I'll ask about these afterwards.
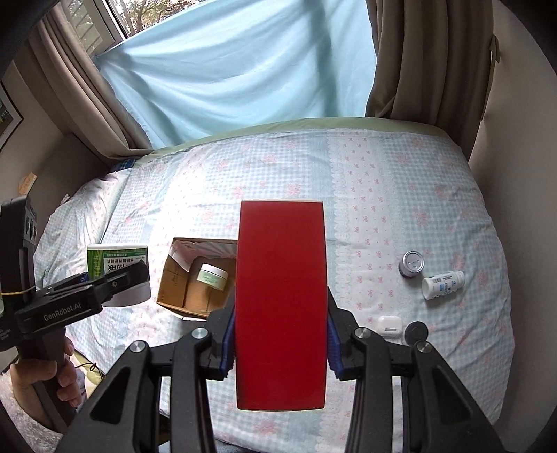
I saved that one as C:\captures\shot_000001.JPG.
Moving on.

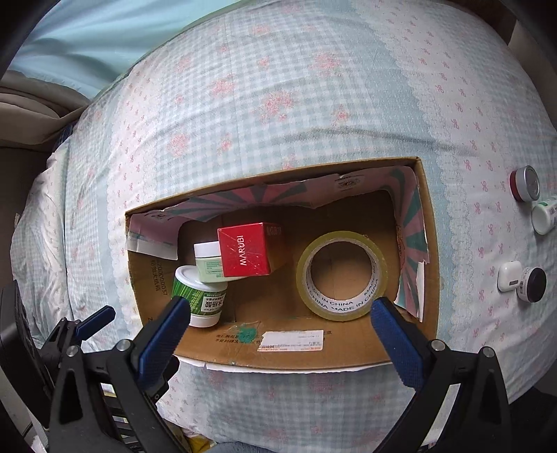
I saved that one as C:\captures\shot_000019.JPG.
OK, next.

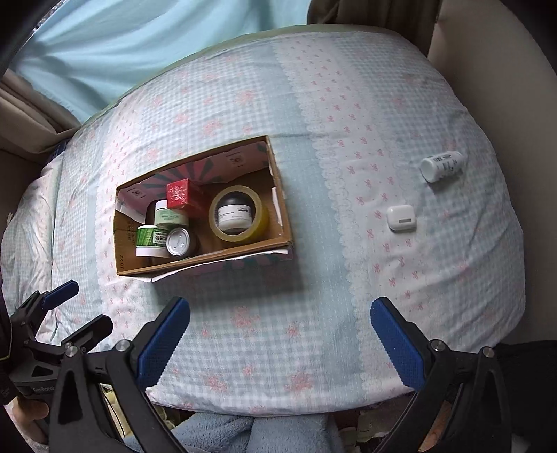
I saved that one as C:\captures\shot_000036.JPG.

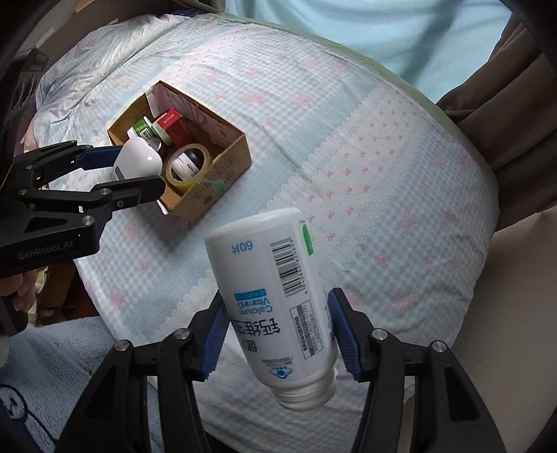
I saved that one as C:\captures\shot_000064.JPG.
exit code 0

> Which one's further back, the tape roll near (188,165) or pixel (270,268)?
the tape roll near (188,165)
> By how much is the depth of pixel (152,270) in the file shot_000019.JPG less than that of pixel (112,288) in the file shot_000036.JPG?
14.5 centimetres
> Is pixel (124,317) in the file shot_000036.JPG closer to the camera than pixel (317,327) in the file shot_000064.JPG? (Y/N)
N
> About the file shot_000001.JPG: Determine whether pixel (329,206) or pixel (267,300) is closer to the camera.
pixel (267,300)
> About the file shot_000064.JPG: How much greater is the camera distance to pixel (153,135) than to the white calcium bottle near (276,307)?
about 27.9 centimetres
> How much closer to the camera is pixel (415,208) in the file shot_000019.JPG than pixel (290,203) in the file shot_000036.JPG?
21.5 centimetres
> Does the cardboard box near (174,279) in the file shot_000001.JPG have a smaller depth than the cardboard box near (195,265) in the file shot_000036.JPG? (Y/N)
N
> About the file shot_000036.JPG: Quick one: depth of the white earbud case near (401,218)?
about 31.8 centimetres
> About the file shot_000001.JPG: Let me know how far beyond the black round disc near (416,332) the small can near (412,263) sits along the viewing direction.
about 6.2 centimetres
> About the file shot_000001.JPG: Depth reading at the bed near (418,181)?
about 47.7 centimetres
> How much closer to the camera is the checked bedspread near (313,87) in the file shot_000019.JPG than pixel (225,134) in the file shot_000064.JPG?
11.5 centimetres
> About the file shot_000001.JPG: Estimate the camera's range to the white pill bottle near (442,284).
about 33.3 centimetres
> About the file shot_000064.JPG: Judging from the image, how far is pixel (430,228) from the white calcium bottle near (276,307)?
about 40.5 centimetres
